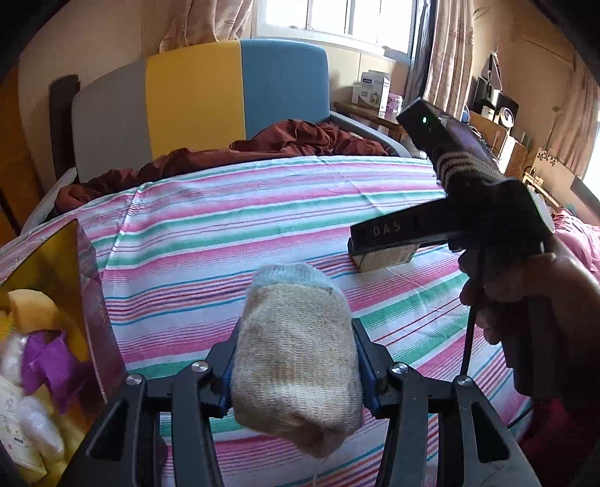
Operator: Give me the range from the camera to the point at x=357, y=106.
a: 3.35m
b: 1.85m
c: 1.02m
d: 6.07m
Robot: c
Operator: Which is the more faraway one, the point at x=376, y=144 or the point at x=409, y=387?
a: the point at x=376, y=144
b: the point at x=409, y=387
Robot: a
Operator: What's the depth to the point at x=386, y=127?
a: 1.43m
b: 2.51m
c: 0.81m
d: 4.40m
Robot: c
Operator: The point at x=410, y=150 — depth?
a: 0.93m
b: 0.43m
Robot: a
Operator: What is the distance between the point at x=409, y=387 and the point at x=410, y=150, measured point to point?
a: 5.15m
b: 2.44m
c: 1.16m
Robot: c
